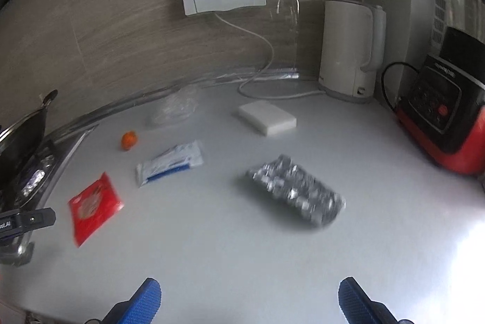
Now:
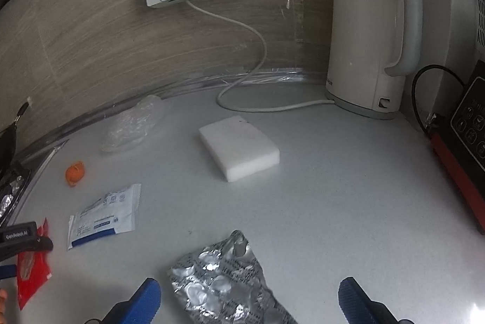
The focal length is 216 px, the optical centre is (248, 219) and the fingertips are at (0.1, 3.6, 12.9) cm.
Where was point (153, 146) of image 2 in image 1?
[198, 119]
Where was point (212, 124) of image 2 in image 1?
[246, 104]
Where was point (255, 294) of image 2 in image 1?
[301, 180]
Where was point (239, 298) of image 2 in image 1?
[291, 185]
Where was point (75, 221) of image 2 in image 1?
[145, 166]
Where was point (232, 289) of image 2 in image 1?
[285, 181]
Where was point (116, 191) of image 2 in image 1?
[182, 143]
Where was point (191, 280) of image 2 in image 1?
[263, 175]
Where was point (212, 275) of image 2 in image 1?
[272, 176]
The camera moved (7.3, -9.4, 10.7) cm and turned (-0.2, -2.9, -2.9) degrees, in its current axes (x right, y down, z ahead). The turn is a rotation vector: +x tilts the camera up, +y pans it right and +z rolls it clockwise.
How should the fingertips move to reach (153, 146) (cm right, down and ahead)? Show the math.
Match in image 1: (198, 119)
Lens distortion: too large to triangulate
Depth ≈ 28.4 cm
Right of the camera ≈ -14.1 cm
Down from the camera ≈ -10.8 cm
From the fingertips = (right, down, depth) - fingertips = (-14.1, -10.8, 28.4) - (0.1, 3.6, 12.9) = (-14.2, -14.4, 15.5) cm
Between the fingers? no
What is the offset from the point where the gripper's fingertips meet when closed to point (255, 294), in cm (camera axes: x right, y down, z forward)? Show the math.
Match in image 1: (301, 180)
Lens distortion: small
Without the rotation = (301, 180) rotated by (0.2, 2.9, 2.9) degrees = (315, 182)
Parallax in y = 182 - 294 = -112 px
Pixels from centre = 182 - 219 = -37 px
Depth = (focal length × move down - pixels from centre × move ahead) / parallax = (216 × (-9.4) - (-37) × 10.7) / (-112) = (-2030.4 - (-395.9)) / (-112) = -1634.5 / (-112) = 14.6 cm
Right of the camera ≈ 0.4 cm
Down from the camera ≈ 5.3 cm
From the fingertips = (right, down, depth) - fingertips = (0.4, 5.3, 14.6) - (0.1, 3.6, 12.9) = (0.3, 1.7, 1.7) cm
Between the fingers? no
